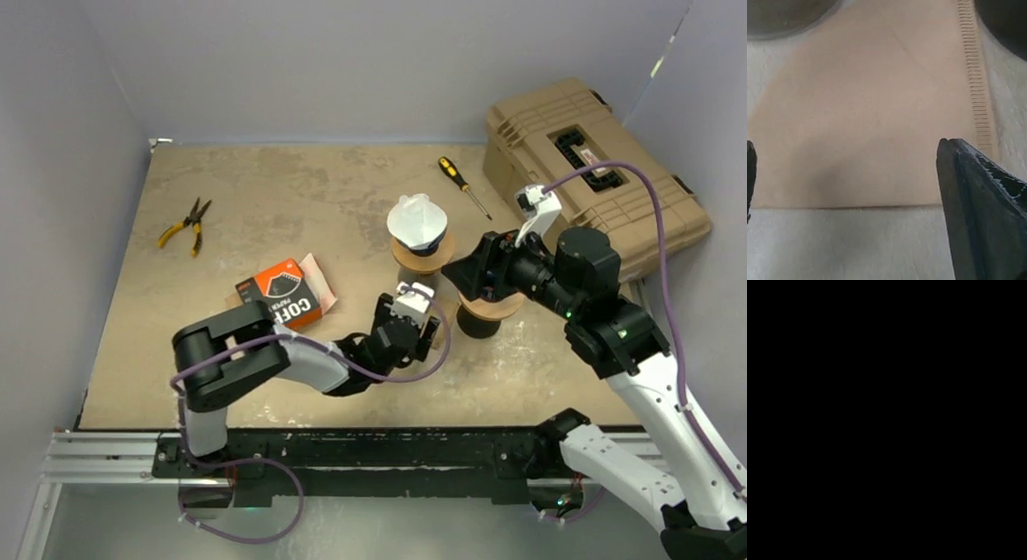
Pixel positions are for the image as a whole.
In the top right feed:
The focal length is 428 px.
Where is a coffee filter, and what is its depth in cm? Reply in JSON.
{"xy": [876, 114], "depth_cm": 19.5}
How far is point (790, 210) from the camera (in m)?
0.180
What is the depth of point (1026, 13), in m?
0.187
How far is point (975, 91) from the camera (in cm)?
20.1
